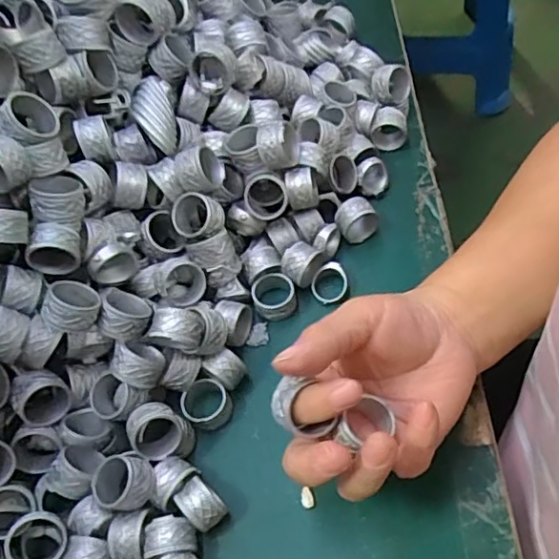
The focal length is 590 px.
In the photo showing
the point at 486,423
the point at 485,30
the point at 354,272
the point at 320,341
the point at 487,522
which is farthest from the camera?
the point at 485,30

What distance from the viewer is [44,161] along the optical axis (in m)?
0.35

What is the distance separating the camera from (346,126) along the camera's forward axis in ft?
1.38

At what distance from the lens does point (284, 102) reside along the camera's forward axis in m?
0.43

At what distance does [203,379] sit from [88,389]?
0.211 ft

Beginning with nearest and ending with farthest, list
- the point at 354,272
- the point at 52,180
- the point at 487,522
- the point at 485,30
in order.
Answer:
1. the point at 487,522
2. the point at 52,180
3. the point at 354,272
4. the point at 485,30

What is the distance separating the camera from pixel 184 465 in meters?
0.33

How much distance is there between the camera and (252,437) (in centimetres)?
35.1

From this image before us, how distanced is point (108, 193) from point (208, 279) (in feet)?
0.25

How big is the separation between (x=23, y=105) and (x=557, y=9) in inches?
57.92

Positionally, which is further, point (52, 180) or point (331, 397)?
point (52, 180)

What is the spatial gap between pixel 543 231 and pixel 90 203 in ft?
0.85

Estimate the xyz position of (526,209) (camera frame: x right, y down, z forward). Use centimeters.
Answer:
(14.0, -3.9, 32.1)

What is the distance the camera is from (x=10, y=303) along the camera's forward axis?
1.115 ft

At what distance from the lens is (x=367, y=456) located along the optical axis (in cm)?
23.7

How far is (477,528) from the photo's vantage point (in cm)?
29.5

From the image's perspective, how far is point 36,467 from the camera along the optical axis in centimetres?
34.6

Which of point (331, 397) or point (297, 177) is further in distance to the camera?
point (297, 177)

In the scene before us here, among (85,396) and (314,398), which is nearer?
(314,398)

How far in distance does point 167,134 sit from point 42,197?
0.08 meters

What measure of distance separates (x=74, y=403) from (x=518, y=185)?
0.950 feet

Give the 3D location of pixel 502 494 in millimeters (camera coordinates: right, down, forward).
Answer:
(123, 118, 301)

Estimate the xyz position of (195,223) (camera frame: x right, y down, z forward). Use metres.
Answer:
(-0.053, -0.035, 0.405)
